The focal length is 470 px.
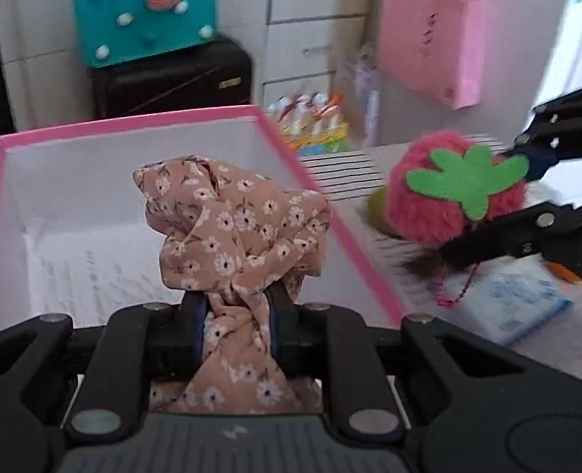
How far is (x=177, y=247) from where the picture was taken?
0.448 feet

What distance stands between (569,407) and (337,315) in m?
0.064

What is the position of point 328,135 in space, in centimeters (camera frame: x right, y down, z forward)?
(11.4, -29.7, 138.5)

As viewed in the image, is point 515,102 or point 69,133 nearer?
point 69,133

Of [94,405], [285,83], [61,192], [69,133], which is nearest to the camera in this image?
[94,405]

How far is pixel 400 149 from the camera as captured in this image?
0.547m

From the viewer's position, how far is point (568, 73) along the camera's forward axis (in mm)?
869

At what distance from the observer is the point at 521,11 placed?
85.1cm

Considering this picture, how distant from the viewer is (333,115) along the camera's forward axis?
1396 millimetres

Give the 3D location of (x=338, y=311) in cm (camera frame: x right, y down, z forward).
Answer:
(1.2, 1.9, 11.8)

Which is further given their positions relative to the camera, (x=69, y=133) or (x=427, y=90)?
(x=427, y=90)

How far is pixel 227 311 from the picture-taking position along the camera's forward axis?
0.127 m

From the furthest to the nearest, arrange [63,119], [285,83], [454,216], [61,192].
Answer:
[285,83], [63,119], [61,192], [454,216]

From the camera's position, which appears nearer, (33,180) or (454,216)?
(454,216)

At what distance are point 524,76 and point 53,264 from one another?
3.183 feet

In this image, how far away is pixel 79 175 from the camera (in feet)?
1.103

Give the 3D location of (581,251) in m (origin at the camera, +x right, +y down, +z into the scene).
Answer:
(0.109, 0.009, 0.153)

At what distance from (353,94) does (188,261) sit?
134.4 centimetres

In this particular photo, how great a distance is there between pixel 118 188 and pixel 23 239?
93 millimetres

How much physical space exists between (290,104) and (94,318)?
1187mm

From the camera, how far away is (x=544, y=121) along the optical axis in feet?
0.724

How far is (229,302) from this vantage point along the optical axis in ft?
0.431

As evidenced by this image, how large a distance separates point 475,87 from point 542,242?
3.225 feet
